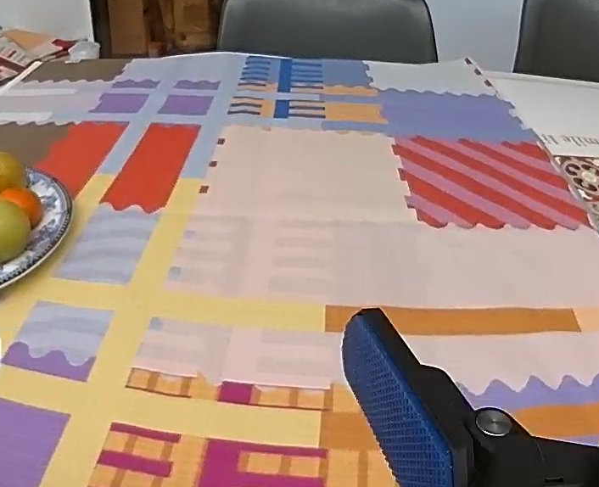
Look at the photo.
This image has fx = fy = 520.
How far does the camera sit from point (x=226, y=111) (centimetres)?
It's 60.8 centimetres away.
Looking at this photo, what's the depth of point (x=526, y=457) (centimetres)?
Close to 7.9 centimetres.
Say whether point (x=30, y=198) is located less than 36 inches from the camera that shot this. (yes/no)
yes
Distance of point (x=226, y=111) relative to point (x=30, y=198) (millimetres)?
It comes to 290 millimetres.
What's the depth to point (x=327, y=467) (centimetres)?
It's 25.9 centimetres away.
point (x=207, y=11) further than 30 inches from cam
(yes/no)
yes
